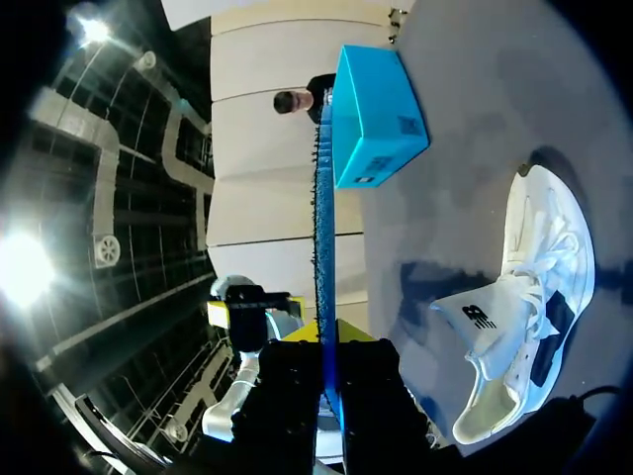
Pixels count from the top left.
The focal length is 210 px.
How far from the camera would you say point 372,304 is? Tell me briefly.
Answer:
Roughly 86.8 centimetres.
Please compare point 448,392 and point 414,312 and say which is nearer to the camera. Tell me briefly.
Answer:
Point 448,392, I think.
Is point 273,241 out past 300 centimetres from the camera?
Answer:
no
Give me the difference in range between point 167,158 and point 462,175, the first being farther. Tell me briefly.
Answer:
My estimate is 357.1 centimetres.
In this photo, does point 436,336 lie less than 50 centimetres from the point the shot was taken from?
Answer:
yes
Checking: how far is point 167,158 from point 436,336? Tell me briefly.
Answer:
About 612.5 centimetres, straight-line.
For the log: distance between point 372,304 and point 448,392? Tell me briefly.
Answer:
roughly 57.5 centimetres
